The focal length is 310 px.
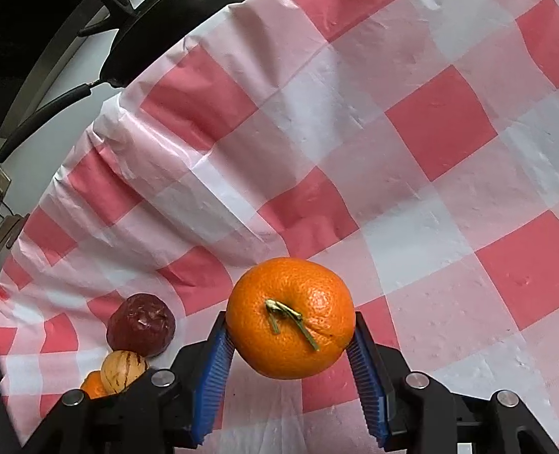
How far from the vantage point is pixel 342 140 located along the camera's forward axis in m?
0.191

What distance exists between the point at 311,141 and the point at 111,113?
13.0 cm

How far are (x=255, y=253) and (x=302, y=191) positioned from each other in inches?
2.45

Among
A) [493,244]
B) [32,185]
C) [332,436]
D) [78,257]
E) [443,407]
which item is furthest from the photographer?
[32,185]

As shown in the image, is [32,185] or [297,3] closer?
[297,3]

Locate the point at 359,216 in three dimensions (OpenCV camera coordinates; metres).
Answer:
(0.054, -0.007, 0.205)

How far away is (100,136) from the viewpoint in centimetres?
17.9

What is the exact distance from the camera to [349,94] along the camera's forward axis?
0.172 metres

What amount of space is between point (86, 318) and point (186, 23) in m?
0.390

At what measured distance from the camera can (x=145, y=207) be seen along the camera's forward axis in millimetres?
212

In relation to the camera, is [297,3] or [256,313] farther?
[297,3]

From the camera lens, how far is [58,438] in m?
0.044

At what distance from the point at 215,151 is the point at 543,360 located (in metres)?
0.211

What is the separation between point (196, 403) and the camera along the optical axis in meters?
0.065

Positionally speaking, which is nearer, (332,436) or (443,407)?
(443,407)

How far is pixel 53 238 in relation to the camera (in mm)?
236

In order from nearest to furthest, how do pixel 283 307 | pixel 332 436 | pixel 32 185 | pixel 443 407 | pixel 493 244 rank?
pixel 443 407
pixel 283 307
pixel 332 436
pixel 493 244
pixel 32 185

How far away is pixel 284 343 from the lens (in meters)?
0.089

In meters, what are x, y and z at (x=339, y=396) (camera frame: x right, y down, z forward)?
(0.029, 0.083, 0.135)

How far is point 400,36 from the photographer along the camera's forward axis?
0.146 metres

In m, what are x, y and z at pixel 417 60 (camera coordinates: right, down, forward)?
(0.081, -0.100, 0.153)

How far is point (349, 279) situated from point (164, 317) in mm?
158
